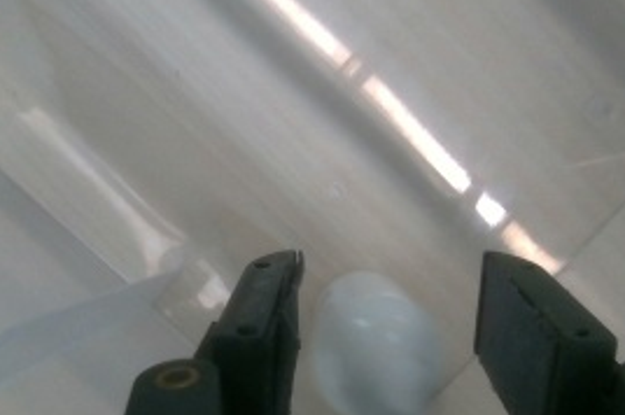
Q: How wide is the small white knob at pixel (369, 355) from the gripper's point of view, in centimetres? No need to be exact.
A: 5 centimetres.
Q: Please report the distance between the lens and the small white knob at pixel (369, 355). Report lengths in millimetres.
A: 170 millimetres.
